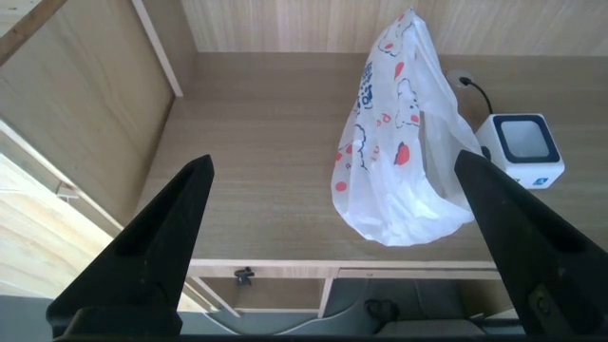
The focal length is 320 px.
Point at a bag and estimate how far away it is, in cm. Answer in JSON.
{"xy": [402, 204], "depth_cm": 39.0}
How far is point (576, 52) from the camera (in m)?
0.703
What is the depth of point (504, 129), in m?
0.504
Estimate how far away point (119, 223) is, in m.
0.491
